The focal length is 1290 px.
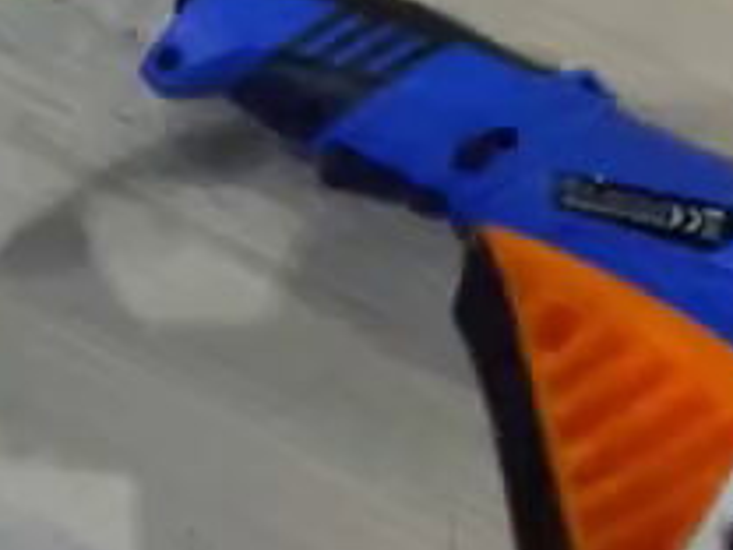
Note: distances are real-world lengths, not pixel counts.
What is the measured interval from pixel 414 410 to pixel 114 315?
91 mm

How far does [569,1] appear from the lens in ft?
1.238

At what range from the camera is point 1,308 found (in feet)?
1.197

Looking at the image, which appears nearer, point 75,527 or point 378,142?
point 378,142

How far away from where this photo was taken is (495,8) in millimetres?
375

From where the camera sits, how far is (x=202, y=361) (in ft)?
1.227

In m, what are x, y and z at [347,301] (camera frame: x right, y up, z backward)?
(-0.006, -0.007, -0.378)

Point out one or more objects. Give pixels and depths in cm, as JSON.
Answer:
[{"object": "blue pen-shaped screwdriver", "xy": [516, 202], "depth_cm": 33.7}]

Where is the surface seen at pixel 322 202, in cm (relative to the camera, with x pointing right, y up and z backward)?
(-1.3, 2.1, -37.4)

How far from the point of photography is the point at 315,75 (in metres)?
0.333

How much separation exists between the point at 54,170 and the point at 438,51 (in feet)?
0.373

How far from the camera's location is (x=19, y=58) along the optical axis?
0.358 metres

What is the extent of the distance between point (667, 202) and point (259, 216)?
0.109 metres

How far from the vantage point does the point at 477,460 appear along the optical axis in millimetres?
387

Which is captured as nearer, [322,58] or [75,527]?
[322,58]

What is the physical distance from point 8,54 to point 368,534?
174 millimetres

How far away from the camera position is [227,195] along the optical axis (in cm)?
37.0
